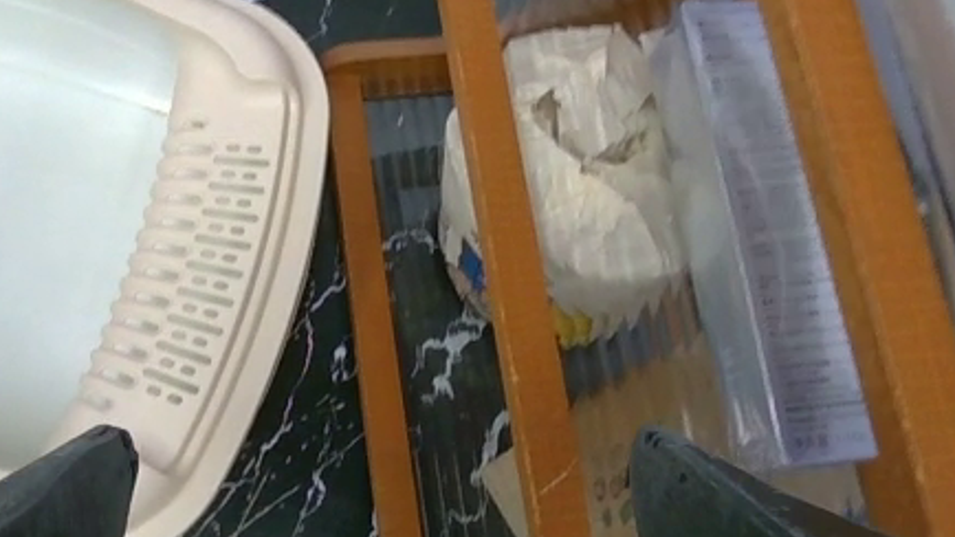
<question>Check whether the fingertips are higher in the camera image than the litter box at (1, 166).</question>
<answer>No.</answer>
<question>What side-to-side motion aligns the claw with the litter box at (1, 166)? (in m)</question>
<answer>Left by 0.212 m.</answer>
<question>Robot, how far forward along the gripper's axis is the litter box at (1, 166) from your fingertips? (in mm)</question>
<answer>295 mm.</answer>
